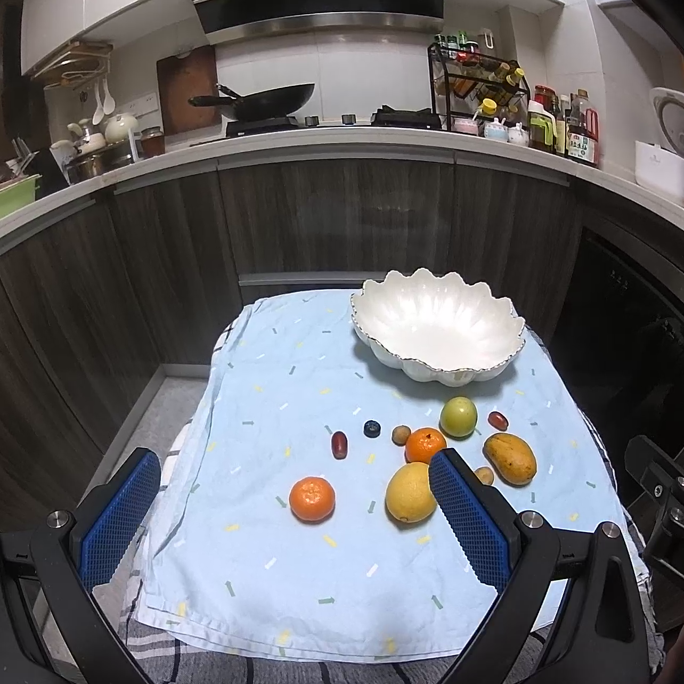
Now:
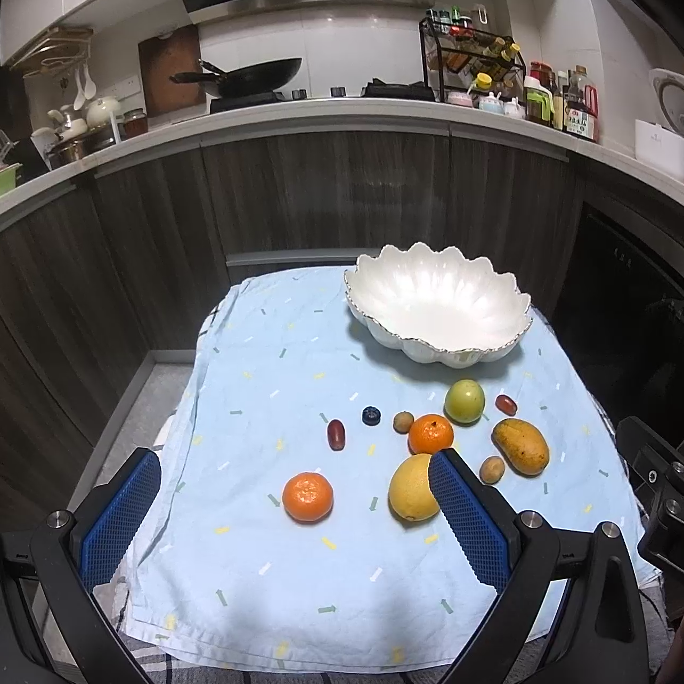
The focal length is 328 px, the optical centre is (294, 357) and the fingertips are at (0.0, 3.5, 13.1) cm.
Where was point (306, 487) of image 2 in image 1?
[311, 489]
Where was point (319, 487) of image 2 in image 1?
[323, 489]
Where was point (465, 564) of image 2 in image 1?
[463, 563]
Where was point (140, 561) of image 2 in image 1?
[155, 553]
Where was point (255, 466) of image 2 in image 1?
[264, 470]
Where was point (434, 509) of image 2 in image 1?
[428, 510]
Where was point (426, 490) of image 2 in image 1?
[423, 492]
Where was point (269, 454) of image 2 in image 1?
[277, 460]
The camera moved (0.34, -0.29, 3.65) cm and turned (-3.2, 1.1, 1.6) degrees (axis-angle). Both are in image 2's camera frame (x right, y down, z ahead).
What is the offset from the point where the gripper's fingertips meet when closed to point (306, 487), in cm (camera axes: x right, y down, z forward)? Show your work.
Match in image 1: (311, 489)
Lens distortion: small
With the camera's turn undone = (311, 489) rotated by (3.2, -1.1, -1.6) degrees = (308, 468)
Parallax in y = 468 - 487 = -19 px
Pixels from centre = 468 - 357 = 111 px
Depth = (focal length * move down - pixels from centre * move ahead) / parallax = (328 * (-0.29) - 111 * 3.65) / (-19) = (-95.12 - 405.15) / (-19) = -500.27 / (-19) = 26.3 cm
Right of the camera ~ 1.1 cm
Down from the camera ~ 11.0 cm
Offset = (right, down, depth) - fingertips = (1.1, 11.0, 26.3) - (0.0, 3.5, 13.1) = (1.1, 7.5, 13.2) cm
Between the fingers? no
